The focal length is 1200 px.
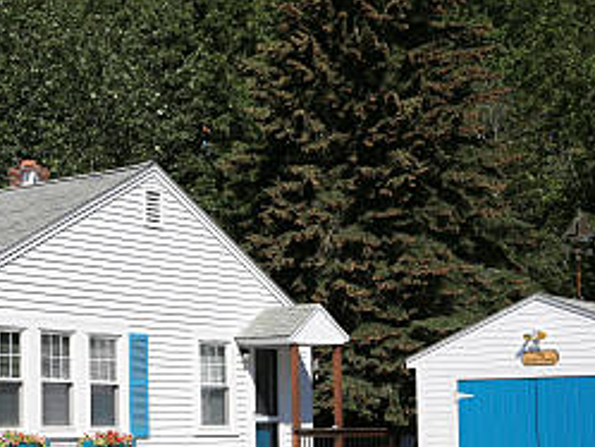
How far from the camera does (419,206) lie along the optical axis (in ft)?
87.6

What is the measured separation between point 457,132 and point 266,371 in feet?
24.3

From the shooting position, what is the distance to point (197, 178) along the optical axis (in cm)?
3452

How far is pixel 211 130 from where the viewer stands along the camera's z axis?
123 ft

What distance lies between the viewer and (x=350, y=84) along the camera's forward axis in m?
26.9

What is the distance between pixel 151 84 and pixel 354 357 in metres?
12.9

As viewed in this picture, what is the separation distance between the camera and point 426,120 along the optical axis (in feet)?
87.5

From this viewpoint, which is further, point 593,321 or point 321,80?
point 321,80

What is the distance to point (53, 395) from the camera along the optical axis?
1811cm

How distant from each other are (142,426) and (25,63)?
1825cm

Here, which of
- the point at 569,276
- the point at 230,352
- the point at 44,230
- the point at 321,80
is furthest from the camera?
the point at 569,276

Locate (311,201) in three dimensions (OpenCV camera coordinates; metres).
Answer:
(0.29, -0.46, 26.35)

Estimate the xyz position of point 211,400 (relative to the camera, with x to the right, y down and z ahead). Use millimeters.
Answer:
(-1514, 3142, 21269)

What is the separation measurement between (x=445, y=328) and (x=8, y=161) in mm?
14795

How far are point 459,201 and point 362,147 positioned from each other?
8.12 feet

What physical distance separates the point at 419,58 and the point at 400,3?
126cm

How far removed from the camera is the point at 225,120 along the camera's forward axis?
36.4m

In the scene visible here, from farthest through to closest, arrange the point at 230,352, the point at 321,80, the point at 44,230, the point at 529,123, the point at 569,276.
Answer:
the point at 529,123 > the point at 569,276 > the point at 321,80 > the point at 230,352 > the point at 44,230

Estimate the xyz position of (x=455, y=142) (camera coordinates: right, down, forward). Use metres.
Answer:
(3.43, -1.77, 27.51)

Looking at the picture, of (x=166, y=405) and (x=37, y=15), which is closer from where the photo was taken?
(x=166, y=405)

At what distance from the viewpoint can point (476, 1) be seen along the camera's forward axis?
42185mm

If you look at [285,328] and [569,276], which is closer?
[285,328]

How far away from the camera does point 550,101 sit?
41.9 metres
